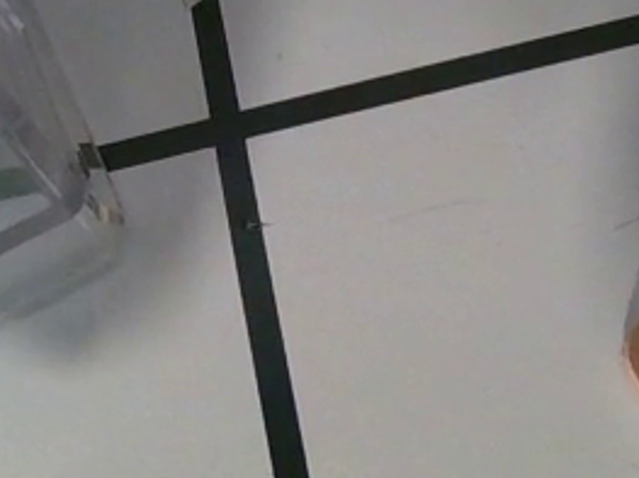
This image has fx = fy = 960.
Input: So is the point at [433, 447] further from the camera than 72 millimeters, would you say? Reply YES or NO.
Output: YES
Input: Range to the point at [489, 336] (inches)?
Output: 4.3 inches
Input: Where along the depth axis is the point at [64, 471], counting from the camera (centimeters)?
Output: 11.2 centimeters
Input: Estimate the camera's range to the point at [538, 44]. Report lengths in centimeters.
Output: 12.0 centimeters
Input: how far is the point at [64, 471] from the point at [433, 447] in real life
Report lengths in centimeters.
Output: 4.3 centimeters
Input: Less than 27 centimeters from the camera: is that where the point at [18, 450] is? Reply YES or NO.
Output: YES
